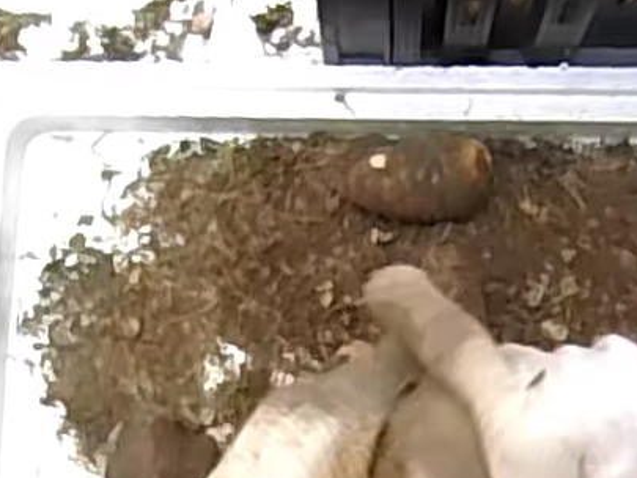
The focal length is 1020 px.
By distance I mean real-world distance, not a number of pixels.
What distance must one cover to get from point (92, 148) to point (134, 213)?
0.133ft

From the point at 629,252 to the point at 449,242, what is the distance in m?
0.09

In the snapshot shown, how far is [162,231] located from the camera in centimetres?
50.5

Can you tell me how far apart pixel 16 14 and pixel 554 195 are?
11.89 inches

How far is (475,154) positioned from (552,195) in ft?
0.16

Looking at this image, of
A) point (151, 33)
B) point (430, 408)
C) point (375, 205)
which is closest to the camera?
point (430, 408)

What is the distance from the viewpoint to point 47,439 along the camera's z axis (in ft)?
1.59

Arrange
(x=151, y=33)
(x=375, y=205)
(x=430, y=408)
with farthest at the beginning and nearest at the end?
1. (x=151, y=33)
2. (x=375, y=205)
3. (x=430, y=408)

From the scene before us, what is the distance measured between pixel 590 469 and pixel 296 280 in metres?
0.22

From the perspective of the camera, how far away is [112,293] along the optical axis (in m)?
0.50

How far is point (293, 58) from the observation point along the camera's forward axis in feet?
1.78

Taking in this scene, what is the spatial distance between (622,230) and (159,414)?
0.23 metres

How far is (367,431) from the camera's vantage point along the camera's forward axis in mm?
334

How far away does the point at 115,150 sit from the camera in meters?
0.52

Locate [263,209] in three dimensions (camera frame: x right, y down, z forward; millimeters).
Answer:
(-27, -14, 502)

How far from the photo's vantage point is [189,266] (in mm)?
500

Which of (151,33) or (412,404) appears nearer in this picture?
(412,404)

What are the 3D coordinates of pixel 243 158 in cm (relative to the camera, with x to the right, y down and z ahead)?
(-3.7, -4.0, 50.8)

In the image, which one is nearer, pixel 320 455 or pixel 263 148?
pixel 320 455

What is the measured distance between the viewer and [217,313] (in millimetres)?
494

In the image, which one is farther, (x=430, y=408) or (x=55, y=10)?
(x=55, y=10)

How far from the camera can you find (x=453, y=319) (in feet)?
1.07

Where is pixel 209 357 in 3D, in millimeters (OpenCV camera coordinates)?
(-53, 58, 490)
